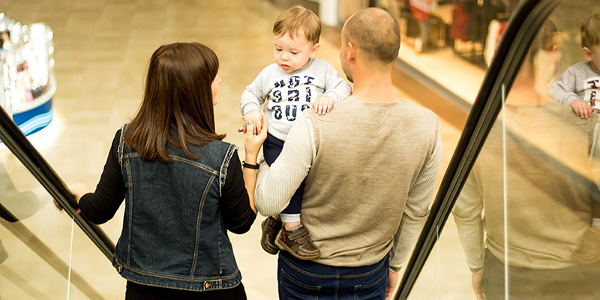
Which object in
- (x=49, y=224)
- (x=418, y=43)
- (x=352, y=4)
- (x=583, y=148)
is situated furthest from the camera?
(x=352, y=4)

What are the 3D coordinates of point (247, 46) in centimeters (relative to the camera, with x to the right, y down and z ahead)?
(-68, -134, 796)

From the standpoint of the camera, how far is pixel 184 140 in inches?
65.4

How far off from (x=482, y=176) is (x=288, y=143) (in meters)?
0.66

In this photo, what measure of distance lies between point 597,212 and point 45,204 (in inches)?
82.5

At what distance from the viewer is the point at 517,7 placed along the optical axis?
1.46 m

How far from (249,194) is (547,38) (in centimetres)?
97

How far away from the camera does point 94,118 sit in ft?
20.7

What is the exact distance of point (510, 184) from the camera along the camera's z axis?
5.82 ft

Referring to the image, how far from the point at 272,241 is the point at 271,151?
340mm

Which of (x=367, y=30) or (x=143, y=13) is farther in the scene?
(x=143, y=13)

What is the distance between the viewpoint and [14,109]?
5746 millimetres

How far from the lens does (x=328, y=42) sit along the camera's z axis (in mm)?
8109

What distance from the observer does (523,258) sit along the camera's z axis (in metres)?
1.74

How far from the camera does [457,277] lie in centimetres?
228

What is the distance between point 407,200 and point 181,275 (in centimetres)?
76

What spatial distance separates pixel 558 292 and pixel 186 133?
41.0 inches

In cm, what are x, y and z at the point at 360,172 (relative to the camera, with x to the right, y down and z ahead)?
(18, 6, 180)

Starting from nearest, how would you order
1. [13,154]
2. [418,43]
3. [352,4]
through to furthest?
[13,154]
[418,43]
[352,4]

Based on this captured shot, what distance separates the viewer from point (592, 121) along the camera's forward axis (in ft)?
4.72

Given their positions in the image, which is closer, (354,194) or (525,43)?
(525,43)

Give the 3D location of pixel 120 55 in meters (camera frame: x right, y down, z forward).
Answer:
(-2.26, -1.19, 7.79)
